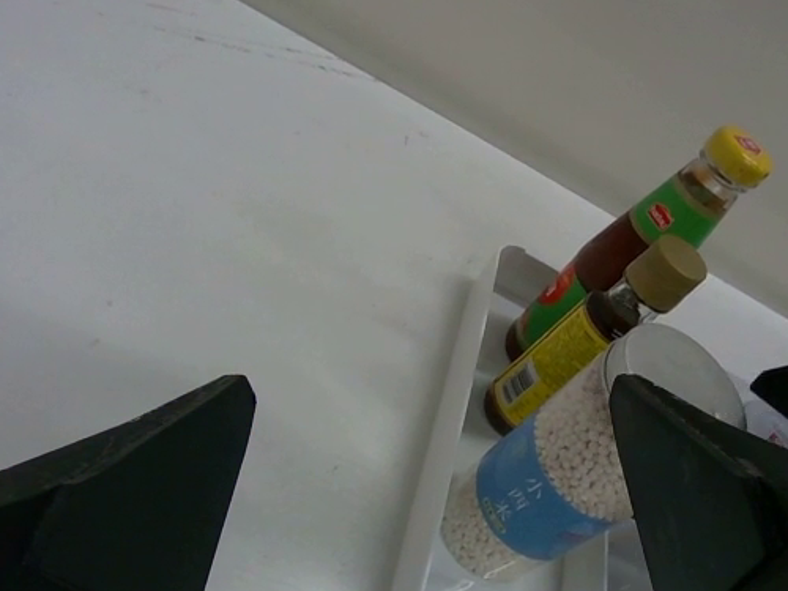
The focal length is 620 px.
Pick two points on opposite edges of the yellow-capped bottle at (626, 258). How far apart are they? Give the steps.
Actual span ≈ 18.7 cm
Opposite edges: (511, 359), (757, 144)
Apparent span = √((757 - 511)² + (359 - 144)²) = 327 px
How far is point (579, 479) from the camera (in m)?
0.23
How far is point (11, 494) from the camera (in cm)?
7.8
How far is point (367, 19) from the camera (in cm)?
55.9
